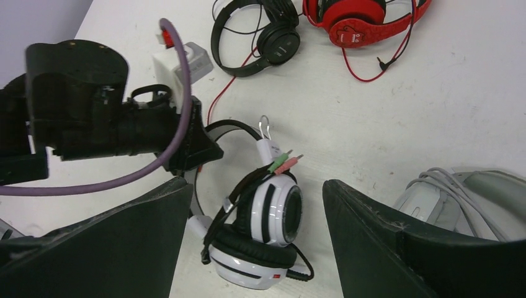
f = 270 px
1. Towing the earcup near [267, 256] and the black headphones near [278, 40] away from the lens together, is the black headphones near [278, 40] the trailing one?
no
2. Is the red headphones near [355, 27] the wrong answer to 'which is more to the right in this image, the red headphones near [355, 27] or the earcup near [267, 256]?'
no
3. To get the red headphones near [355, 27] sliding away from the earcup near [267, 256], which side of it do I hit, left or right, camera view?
left
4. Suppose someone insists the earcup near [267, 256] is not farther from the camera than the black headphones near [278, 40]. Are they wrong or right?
right
